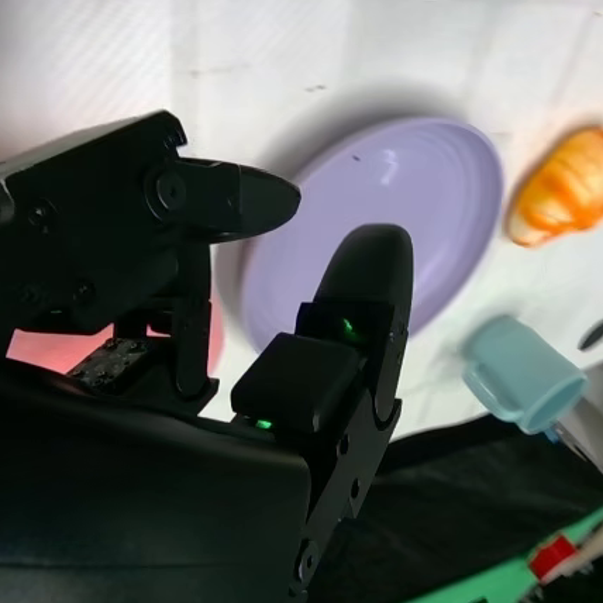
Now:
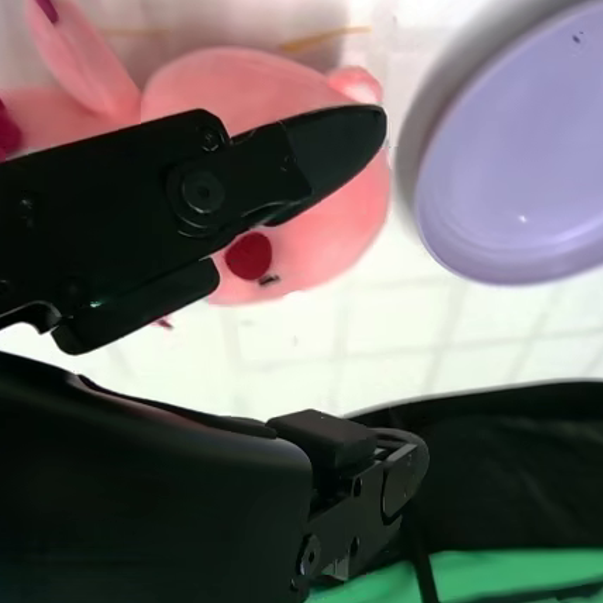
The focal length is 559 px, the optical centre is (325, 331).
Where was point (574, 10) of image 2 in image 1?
[352, 140]
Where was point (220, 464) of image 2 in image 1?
on the gripper
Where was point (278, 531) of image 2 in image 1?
on the gripper
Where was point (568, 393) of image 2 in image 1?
[401, 442]
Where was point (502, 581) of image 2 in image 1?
out of view
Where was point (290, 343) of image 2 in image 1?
hidden
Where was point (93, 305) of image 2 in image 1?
on the gripper
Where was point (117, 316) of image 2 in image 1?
on the gripper
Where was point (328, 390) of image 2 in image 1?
hidden
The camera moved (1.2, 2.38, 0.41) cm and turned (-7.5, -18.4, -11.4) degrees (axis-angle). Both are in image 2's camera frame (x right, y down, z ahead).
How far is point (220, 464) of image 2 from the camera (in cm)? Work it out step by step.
Same point in image 1: it moves with the camera, so can't triangulate
Depth by eye: about 7.3 cm
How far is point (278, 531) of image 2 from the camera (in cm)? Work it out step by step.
Same point in image 1: it moves with the camera, so can't triangulate
Depth by eye: about 8.2 cm
